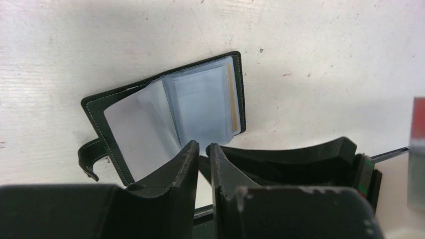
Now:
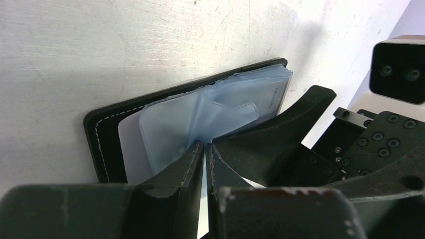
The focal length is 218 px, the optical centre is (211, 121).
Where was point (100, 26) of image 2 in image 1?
[95, 38]
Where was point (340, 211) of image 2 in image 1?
on the gripper
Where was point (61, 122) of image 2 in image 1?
[84, 83]
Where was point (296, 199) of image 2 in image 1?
on the gripper
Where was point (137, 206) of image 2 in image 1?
on the gripper
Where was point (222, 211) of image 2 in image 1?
on the gripper
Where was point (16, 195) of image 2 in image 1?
on the gripper
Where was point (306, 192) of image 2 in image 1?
on the gripper
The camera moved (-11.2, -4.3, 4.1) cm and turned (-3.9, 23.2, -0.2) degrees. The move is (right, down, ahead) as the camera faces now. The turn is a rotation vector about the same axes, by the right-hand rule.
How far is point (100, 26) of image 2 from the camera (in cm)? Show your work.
Same point in image 1: (95, 38)
Lens distortion: small
Without the rotation = (95, 38) rotated by (3.9, -23.2, 0.2) degrees = (-69, -20)
Parallax in x = -69 − 100 = -169 px
Pixels from centre = -69 − 211 = -280 px
Depth = (focal length × move right − pixels from centre × move ahead) / parallax = (218 × (-11.2) − (-280) × 4.1) / (-169) = (-2441.6 − (-1148)) / (-169) = -1293.6 / (-169) = 7.7 cm
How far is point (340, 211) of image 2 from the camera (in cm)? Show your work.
Same point in image 1: it moves with the camera, so can't triangulate
Estimated depth ≈ 3.1 cm
